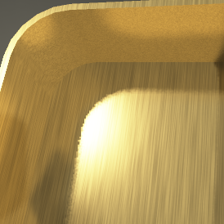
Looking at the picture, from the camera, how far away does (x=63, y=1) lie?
7.45 inches

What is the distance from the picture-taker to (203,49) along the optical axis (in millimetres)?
143

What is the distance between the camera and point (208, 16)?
124mm

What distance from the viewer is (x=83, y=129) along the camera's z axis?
15.4 cm

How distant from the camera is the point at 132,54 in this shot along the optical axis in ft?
0.507

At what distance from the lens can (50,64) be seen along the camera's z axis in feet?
0.506

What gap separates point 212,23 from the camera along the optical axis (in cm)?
12.7
